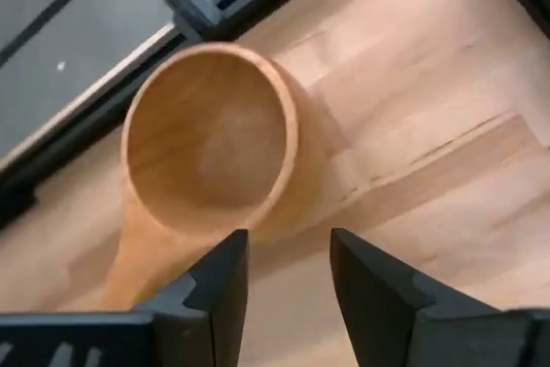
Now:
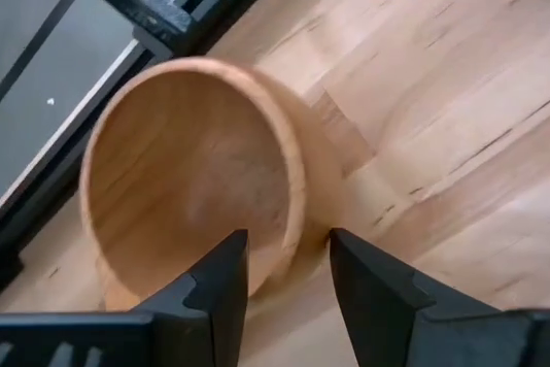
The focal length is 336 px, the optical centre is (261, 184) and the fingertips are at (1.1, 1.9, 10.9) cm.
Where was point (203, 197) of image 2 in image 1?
[214, 157]
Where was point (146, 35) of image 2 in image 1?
[183, 21]
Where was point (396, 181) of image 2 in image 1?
[362, 169]
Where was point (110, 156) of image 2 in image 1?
[148, 107]
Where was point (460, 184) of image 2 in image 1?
[408, 178]
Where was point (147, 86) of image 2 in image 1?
[195, 59]
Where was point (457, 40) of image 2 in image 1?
[424, 69]
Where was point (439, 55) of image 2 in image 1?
[409, 77]
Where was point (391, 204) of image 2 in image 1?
[355, 186]
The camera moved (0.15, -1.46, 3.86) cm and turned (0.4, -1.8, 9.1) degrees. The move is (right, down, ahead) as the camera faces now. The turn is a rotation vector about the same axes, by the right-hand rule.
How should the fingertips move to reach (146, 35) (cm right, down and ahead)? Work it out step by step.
Same point in image 1: (183, 21)
Lens distortion: small
With the camera's turn undone = (183, 21) rotated by (-0.4, 1.8, -9.1) degrees = (170, 39)
Parallax in x = 170 - 146 = 24 px
Pixels from centre = 170 - 261 = -91 px
Depth = (focal length * move right - pixels from centre * move ahead) / parallax = (336 * 0.15 - (-91) * 3.86) / 24 = (50.4 - (-351.26)) / 24 = 401.66 / 24 = 16.7 cm
Right of the camera = (x - centre x) * depth / focal length = (146 - 261) * 16.7 / 336 = -5.7 cm
Down from the camera = (y - centre y) * depth / focal length = (35 - 184) * 16.7 / 336 = -7.4 cm
Offset = (right, down, depth) - fingertips = (-5.7, -7.4, 16.7) - (1.1, 1.9, 10.9) = (-6.8, -9.3, 5.8) cm
If I closed now, would that point be between the fingertips? no
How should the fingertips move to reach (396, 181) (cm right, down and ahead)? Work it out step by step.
Same point in image 1: (362, 169)
Lens distortion: small
With the camera's turn undone = (362, 169) rotated by (-0.4, 1.8, -9.1) degrees = (370, 154)
Parallax in y = 154 - 181 = -27 px
Pixels from centre = 154 - 184 = -30 px
Depth = (focal length * move down - pixels from centre * move ahead) / parallax = (336 * (-1.46) - (-30) * 3.86) / (-27) = (-490.56 - (-115.8)) / (-27) = -374.76 / (-27) = 13.9 cm
Right of the camera = (x - centre x) * depth / focal length = (396 - 261) * 13.9 / 336 = 5.6 cm
Down from the camera = (y - centre y) * depth / focal length = (181 - 184) * 13.9 / 336 = -0.1 cm
Offset = (right, down, depth) - fingertips = (5.6, -0.1, 13.9) - (1.1, 1.9, 10.9) = (4.5, -2.0, 3.0) cm
If I closed now, would that point be between the fingertips? no
